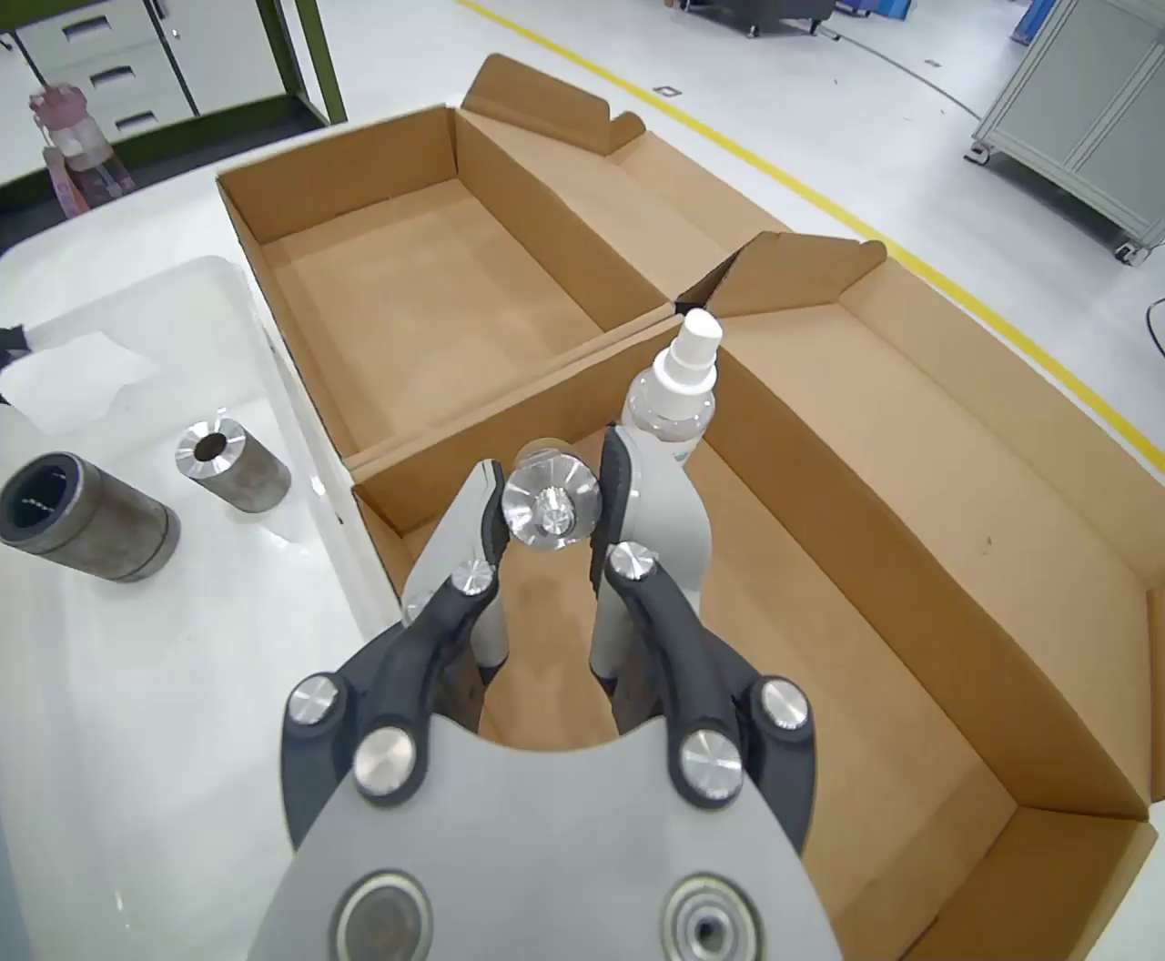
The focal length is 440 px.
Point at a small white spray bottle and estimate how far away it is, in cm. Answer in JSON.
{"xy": [673, 394], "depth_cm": 17.7}
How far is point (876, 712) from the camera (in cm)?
22.4
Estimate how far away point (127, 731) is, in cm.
21.5
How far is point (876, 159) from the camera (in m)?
1.832
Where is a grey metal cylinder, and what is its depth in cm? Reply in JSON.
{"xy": [234, 460], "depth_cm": 23.2}
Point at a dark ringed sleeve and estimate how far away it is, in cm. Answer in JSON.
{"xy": [88, 515], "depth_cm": 20.5}
